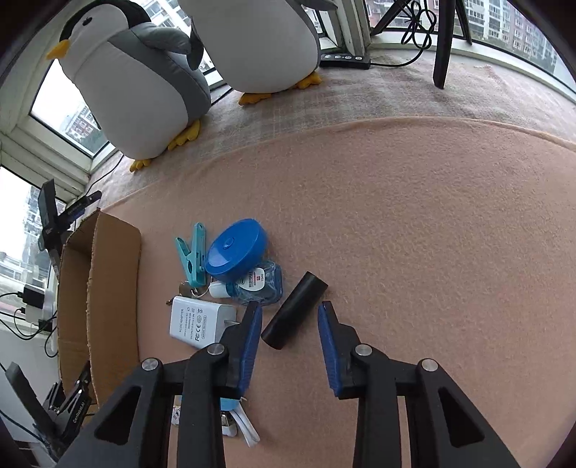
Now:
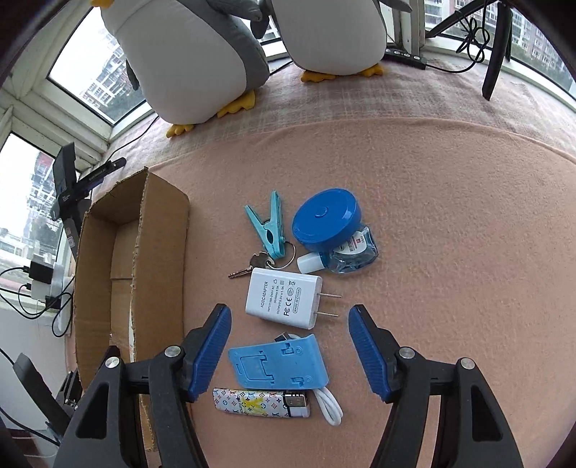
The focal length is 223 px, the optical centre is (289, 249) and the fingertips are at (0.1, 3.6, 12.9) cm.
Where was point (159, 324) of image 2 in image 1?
[115, 346]
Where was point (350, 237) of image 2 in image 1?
[251, 272]
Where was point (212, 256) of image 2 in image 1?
[156, 284]
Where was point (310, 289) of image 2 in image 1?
[213, 317]
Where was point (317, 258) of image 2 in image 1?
[223, 287]
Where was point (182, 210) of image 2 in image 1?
[134, 243]
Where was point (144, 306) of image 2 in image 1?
[99, 331]
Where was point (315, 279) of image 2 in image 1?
[217, 307]
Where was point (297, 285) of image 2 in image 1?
[203, 313]
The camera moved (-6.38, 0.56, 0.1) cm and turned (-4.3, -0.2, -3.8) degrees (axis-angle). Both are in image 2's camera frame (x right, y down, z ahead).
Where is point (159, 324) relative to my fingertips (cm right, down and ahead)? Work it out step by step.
Same point in image 1: (115, 346)
Lens distortion: too large to triangulate
Estimated depth ≈ 15.0 cm
Right of the camera ≈ -10.5 cm
Down from the camera ≈ 6.0 cm
From the fingertips = (right, down, depth) - fingertips = (-10.5, 6.0, 15.0) - (0.1, 3.6, 12.9) = (-10.6, 2.4, 2.1) cm
Would the fingertips close on that exact spot? no
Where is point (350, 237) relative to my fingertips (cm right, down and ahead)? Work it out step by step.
Same point in image 1: (251, 272)
Lens distortion: small
Corrected for the turn = (251, 272) rotated by (4.3, 0.2, 3.8) degrees = (251, 253)
Disparity in x = 251 - 350 = -99 px
Pixels from centre = 251 - 289 = -38 px
Depth = (focal length · move right - pixels from centre · move ahead) / disparity = (223 · (-6.38) - (-38) · 0.1) / (-99) = (-1422.74 - (-3.8)) / (-99) = -1418.94 / (-99) = 14.3 cm
Right of the camera = (x - centre x) · depth / focal length = (350 - 289) · 14.3 / 223 = 3.9 cm
Down from the camera = (y - centre y) · depth / focal length = (237 - 249) · 14.3 / 223 = -0.8 cm
From the fingertips = (right, down, depth) - fingertips = (3.9, -0.8, 14.3) - (0.1, 3.6, 12.9) = (3.8, -4.4, 1.4) cm
Would the fingertips close on that exact spot? no
